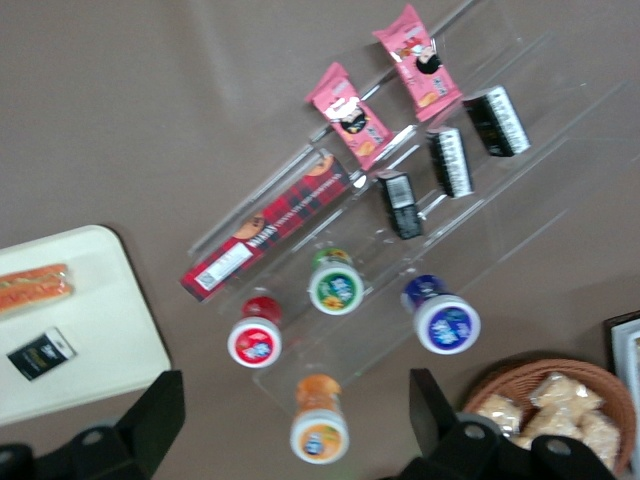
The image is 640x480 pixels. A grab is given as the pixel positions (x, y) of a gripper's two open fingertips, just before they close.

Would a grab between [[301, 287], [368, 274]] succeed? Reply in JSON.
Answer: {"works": true}

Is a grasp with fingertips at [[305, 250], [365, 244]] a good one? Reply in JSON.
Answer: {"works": false, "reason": "slips"}

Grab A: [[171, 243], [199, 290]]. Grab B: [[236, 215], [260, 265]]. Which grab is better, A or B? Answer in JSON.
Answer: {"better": "B", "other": "finger_hits_object"}

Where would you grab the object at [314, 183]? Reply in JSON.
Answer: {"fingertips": [[248, 206], [282, 246]]}

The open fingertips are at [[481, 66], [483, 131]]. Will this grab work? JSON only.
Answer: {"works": false, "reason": "finger_hits_object"}

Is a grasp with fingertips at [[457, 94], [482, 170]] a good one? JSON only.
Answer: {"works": false, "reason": "slips"}

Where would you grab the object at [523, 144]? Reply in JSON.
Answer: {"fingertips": [[469, 140], [520, 109]]}

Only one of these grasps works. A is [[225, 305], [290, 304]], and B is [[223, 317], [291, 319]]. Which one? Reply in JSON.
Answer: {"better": "B", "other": "slips"}

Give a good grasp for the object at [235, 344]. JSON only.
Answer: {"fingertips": [[224, 325], [290, 341]]}

